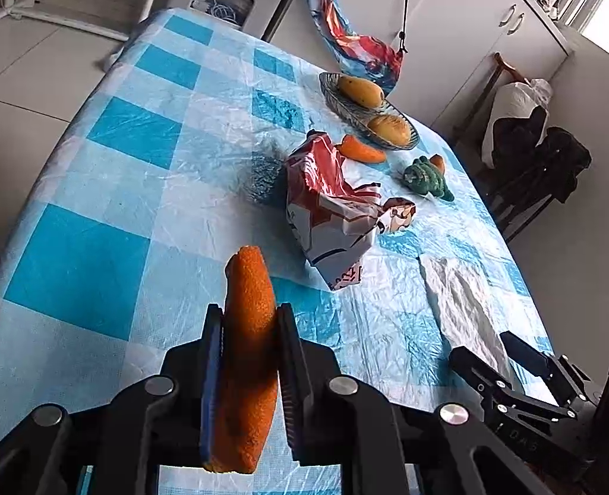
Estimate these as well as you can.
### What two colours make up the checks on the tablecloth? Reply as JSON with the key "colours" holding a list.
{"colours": ["blue", "white"]}

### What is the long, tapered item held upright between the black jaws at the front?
It looks like a carrot.

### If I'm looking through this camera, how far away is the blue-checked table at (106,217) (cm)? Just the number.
15.9

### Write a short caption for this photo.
Robot gripper holding a carrot over a table

